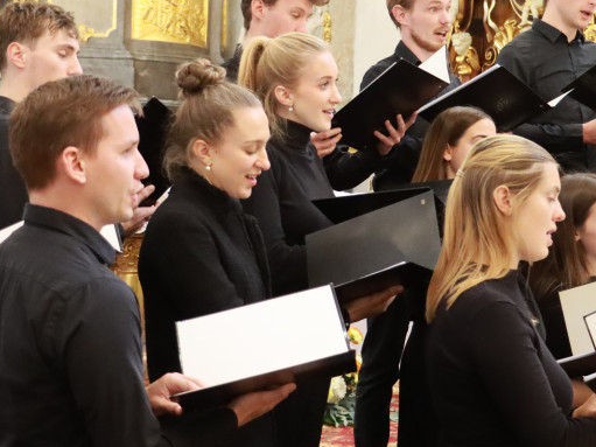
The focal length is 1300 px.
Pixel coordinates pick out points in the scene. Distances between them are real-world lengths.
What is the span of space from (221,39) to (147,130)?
845 cm

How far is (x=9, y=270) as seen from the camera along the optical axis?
2.01 meters

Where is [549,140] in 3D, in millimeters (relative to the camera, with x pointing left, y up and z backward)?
(-820, 269, -4223)

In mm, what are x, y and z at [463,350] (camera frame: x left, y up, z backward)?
(-326, -250, -2553)

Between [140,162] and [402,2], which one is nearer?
[140,162]

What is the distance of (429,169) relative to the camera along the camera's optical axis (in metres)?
3.64

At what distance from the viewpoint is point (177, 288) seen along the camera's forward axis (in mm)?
2585

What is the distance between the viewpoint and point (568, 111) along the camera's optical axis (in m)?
4.39

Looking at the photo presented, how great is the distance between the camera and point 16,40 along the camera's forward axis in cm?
322

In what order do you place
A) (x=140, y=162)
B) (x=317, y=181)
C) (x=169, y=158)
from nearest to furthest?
(x=140, y=162)
(x=169, y=158)
(x=317, y=181)

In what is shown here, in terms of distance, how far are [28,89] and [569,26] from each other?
2099 millimetres

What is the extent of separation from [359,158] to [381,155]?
9 centimetres

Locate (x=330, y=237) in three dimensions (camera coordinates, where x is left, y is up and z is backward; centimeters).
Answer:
(-7, -3, -292)

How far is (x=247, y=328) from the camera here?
2142mm

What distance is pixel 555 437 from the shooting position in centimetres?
247

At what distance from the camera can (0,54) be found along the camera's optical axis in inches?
129

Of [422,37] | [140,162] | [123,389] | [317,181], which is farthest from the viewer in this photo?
[422,37]

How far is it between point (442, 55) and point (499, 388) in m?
1.52

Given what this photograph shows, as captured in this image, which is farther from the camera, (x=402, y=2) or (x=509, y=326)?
(x=402, y=2)

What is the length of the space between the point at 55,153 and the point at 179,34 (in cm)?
948

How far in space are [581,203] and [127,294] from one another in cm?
159

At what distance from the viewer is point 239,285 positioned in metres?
2.65
